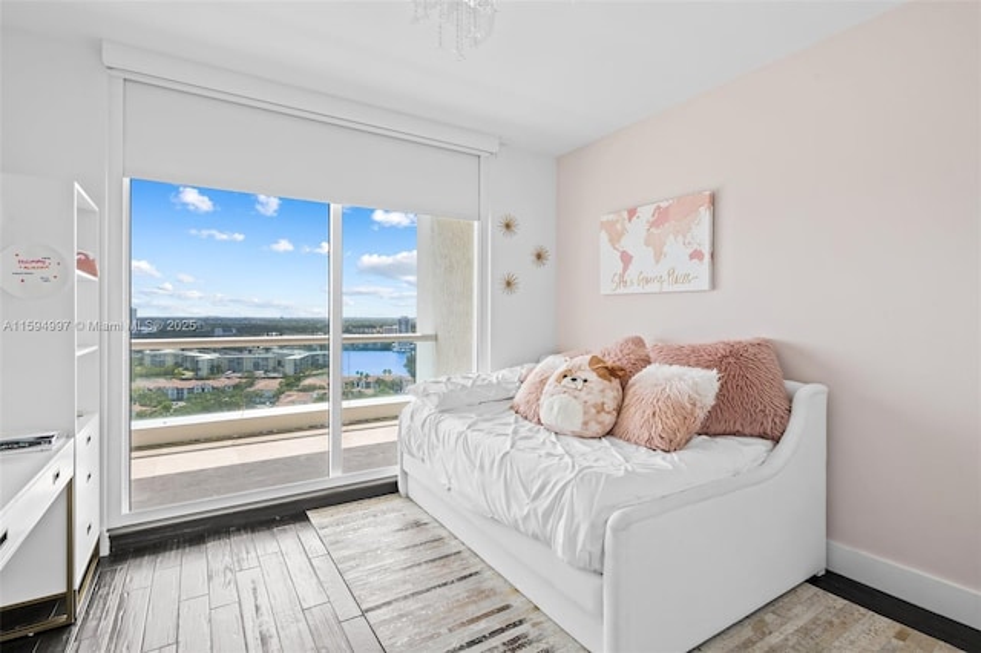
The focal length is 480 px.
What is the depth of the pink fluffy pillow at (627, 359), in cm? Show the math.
Opposite edges: (607, 362), (641, 336)
Actual span ≈ 24.0 cm
Span in pixels = √((641 - 607)² + (362 - 336)²) = 43 px
Distance = focal length · actual span / span in pixels = 480 · 24.0 / 43 = 267.9 cm
